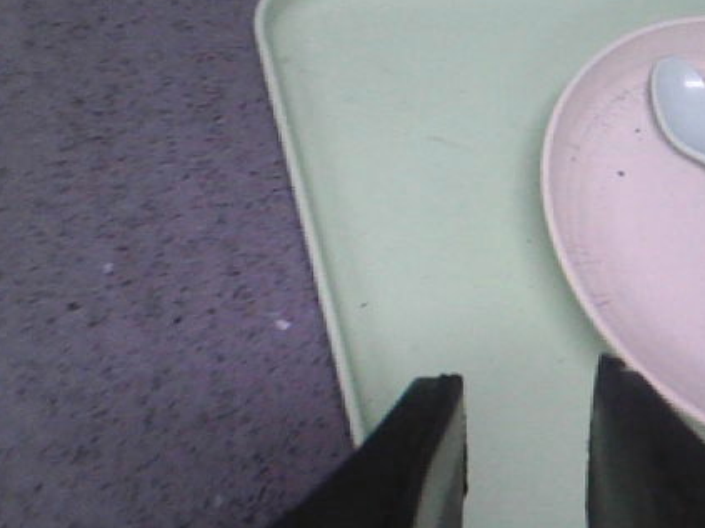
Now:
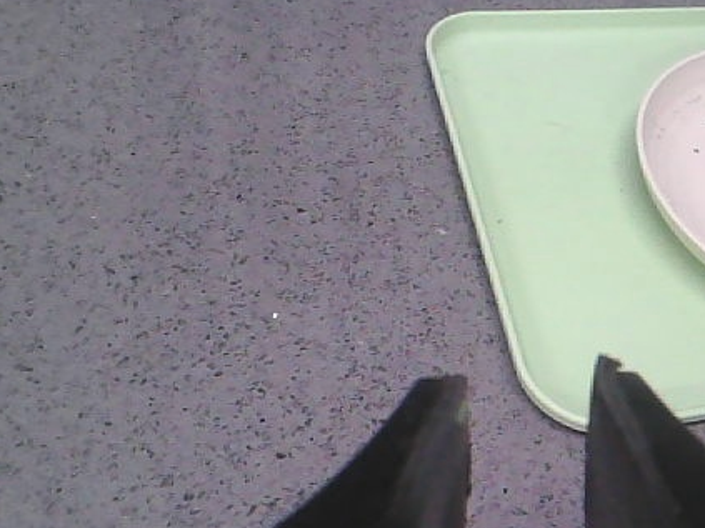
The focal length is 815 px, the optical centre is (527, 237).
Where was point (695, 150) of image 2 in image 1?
[620, 173]
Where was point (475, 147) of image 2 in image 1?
[329, 182]
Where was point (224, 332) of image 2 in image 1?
out of view
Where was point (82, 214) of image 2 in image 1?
out of view
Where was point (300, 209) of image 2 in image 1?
[73, 303]
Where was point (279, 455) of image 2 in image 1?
out of view
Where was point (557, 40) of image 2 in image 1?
[444, 1]
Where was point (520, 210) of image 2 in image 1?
[390, 282]
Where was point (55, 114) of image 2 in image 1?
out of view
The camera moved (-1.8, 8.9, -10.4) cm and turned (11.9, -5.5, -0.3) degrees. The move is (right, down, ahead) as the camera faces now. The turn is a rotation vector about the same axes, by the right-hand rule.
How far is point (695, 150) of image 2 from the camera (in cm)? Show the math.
In image 1: (620, 173)
Lens distortion: small
Corrected for the turn = (620, 173) rotated by (-11.9, 5.5, 0.3) degrees = (701, 344)
Shift in y = 344 - 150 = 194 px
Pixels from centre = 344 - 237 = 107 px
Depth = (focal length × move down - pixels from centre × move ahead) / shift = (815 × 8.9 - 107 × (-10.4)) / 194 = (7253.5 - (-1112.8)) / 194 = 8366.3 / 194 = 43.1 cm
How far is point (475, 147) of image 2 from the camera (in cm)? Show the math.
In image 1: (329, 182)
Lens distortion: small
Corrected for the turn = (329, 182) rotated by (-11.9, 5.5, 0.3) degrees = (409, 351)
Shift in y = 351 - 147 = 204 px
Pixels from centre = 351 - 237 = 114 px
Depth = (focal length × move down - pixels from centre × move ahead) / shift = (815 × 8.9 - 114 × (-10.4)) / 204 = (7253.5 - (-1185.6)) / 204 = 8439.1 / 204 = 41.4 cm
